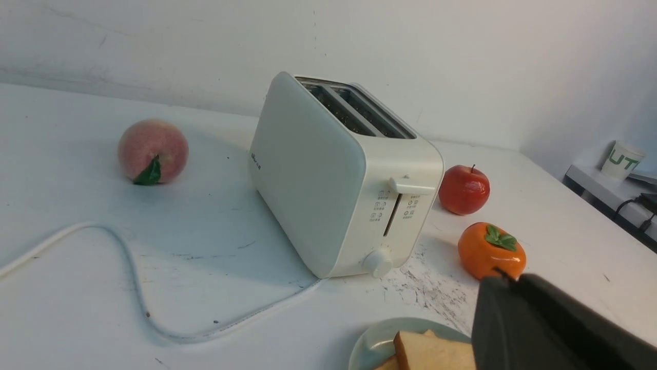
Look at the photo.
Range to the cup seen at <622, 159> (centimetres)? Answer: 117.7 cm.
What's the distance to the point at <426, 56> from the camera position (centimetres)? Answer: Maybe 89.8 cm.
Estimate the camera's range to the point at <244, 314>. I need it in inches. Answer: Depth: 16.6 in.
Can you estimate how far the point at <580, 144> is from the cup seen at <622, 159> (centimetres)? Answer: Roughly 10.4 cm.
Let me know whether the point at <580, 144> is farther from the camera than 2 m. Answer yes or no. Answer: no
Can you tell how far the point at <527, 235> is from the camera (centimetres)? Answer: I'd say 72.6 cm.
